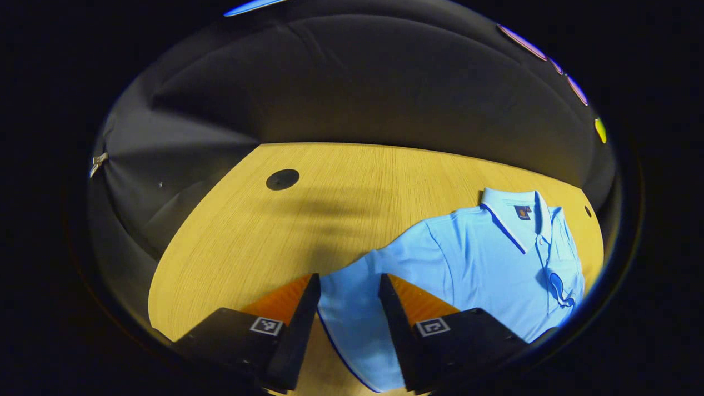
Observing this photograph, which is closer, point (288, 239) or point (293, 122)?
point (288, 239)

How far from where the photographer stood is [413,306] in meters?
0.082

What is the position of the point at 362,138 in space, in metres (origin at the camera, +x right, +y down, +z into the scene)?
(0.017, -0.118, 0.297)

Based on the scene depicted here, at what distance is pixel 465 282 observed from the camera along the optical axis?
138 millimetres

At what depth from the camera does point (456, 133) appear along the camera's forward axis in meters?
0.241

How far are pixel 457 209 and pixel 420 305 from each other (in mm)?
163

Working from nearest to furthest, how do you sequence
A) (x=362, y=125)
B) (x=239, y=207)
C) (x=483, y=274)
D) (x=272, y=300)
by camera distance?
(x=272, y=300) < (x=483, y=274) < (x=239, y=207) < (x=362, y=125)

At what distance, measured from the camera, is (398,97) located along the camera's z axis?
0.205 metres

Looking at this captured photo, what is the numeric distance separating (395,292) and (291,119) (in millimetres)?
302

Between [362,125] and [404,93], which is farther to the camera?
[362,125]

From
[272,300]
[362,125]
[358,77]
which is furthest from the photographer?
[362,125]

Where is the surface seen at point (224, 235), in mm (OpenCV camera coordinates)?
(-159, 52, 178)

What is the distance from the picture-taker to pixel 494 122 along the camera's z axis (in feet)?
0.634

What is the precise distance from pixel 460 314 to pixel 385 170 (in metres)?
0.226

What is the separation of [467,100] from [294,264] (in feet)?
1.046

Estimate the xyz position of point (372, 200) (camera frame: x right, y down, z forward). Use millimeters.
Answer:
(25, 3, 216)

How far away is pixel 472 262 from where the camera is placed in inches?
5.97

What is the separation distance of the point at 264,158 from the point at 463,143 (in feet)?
1.144

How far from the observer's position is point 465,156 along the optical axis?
28.4cm

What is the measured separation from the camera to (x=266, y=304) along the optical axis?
0.270ft

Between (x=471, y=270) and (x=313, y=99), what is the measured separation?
12.65 inches

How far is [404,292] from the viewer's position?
0.341ft

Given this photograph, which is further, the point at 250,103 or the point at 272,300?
the point at 250,103
